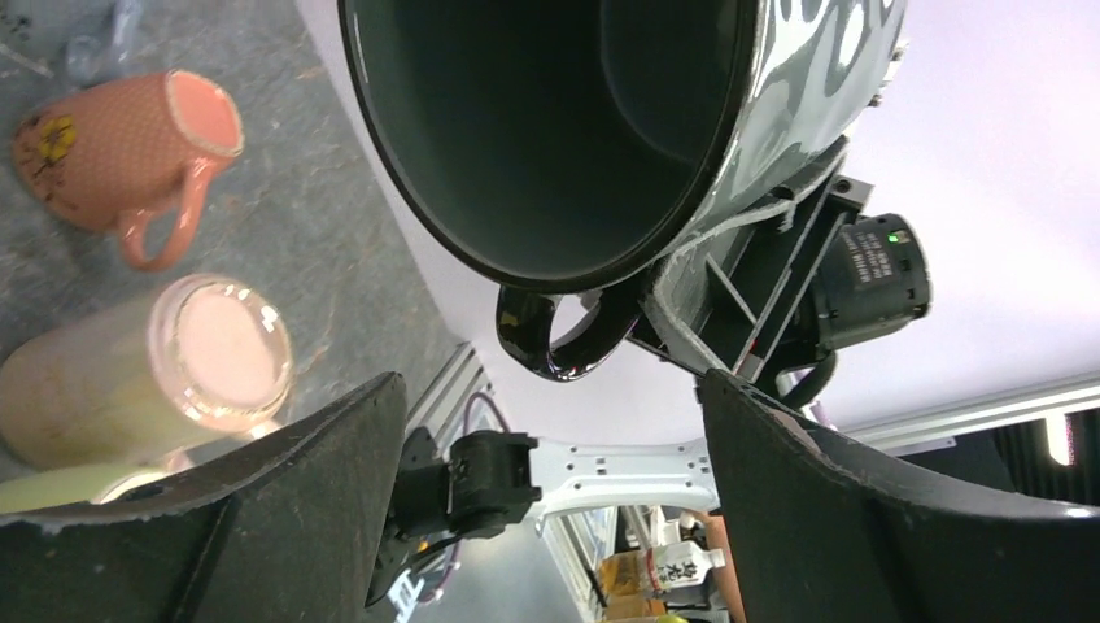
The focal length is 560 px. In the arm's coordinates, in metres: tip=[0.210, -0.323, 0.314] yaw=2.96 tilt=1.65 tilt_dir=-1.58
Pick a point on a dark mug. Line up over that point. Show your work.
Dark mug: at (585, 123)
Spot straight below the gripper: left of the picture
Error right in the picture ≈ -0.042 m (measured in the arm's xy plane; from this camera angle, the point appears right of the landing spot)
Error up in the picture ≈ 0.048 m
Picture right, in the arm's axes = (cos(yaw), sin(yaw)) = (cos(2.96), sin(2.96)) = (-0.984, 0.181)
Picture up, in the arm's axes = (-sin(yaw), cos(yaw)) = (-0.181, -0.984)
Move = error right × picture right + error up × picture up = -0.042 × (-0.984, 0.181) + 0.048 × (-0.181, -0.984) = (0.033, -0.055) m
New position = tip + move = (0.210, -0.323) + (0.033, -0.055) = (0.243, -0.378) m
Distance to move = √(0.033² + (-0.055)²) = 0.064 m
Lined up already (within 0.02 m)? 0.064 ≥ 0.02, so no
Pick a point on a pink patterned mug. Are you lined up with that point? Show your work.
Pink patterned mug: at (123, 149)
Spot straight below the gripper: left of the picture
Error right in the picture ≈ -0.082 m (measured in the arm's xy plane; from this camera angle, the point appears right of the landing spot)
Error up in the picture ≈ 0.197 m
Picture right, in the arm's axes = (cos(yaw), sin(yaw)) = (cos(2.96), sin(2.96)) = (-0.984, 0.181)
Picture up, in the arm's axes = (-sin(yaw), cos(yaw)) = (-0.181, -0.984)
Move = error right × picture right + error up × picture up = -0.082 × (-0.984, 0.181) + 0.197 × (-0.181, -0.984) = (0.045, -0.209) m
New position = tip + move = (0.210, -0.323) + (0.045, -0.209) = (0.255, -0.532) m
Distance to move = √(0.045² + (-0.209)²) = 0.214 m
Lined up (within 0.02 m)? 0.214 ≥ 0.02, so no
